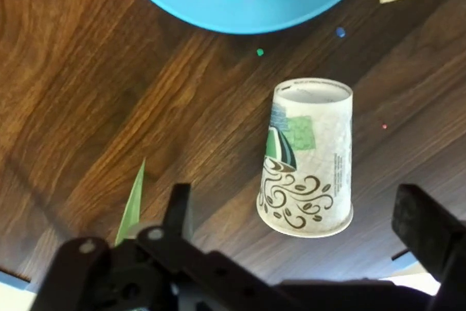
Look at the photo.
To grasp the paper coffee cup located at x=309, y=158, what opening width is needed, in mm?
~70 mm

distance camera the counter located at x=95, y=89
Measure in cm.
~33.6 cm

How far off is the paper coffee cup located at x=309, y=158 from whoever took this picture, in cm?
~29.1 cm

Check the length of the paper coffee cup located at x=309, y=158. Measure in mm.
~135 mm

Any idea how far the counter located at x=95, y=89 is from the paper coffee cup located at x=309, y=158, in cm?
~19.6 cm

